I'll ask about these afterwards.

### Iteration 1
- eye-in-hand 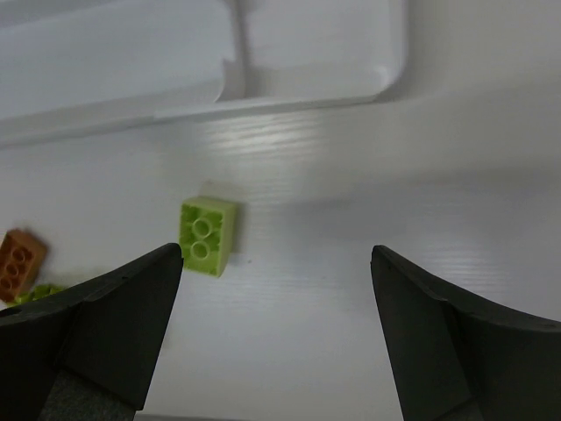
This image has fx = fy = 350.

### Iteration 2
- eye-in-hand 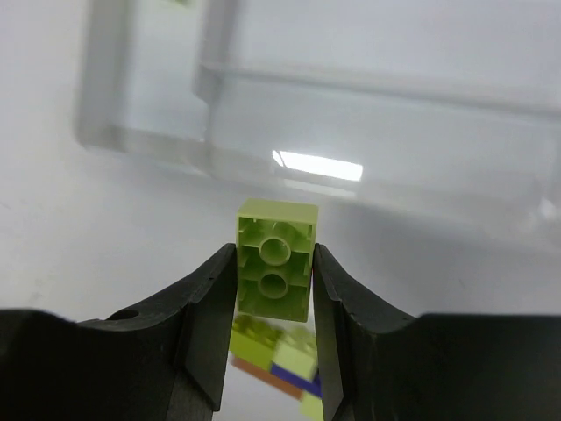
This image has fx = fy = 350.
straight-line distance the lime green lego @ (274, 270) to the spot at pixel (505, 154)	19.8 cm.
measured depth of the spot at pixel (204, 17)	29.7 cm.
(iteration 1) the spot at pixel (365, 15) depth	19.5 cm.
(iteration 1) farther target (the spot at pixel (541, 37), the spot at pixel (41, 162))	The spot at pixel (41, 162).
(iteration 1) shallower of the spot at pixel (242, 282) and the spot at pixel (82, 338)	The spot at pixel (82, 338).
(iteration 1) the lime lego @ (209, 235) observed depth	22.5 cm.
